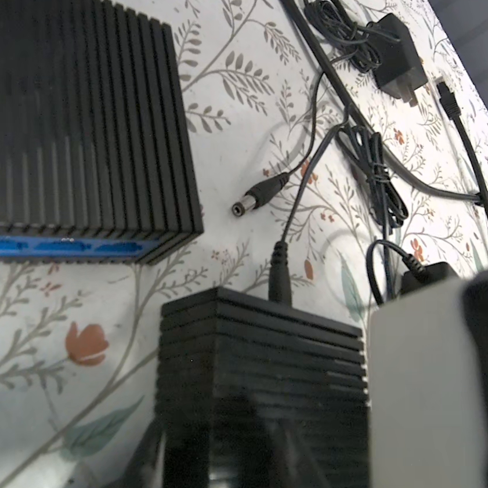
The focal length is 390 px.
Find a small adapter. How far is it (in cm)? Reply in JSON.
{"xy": [399, 76], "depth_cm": 29.2}
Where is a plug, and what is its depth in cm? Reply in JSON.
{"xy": [260, 194], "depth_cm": 15.9}
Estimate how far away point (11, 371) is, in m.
0.091
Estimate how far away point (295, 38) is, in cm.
24.1
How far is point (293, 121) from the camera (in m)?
0.207
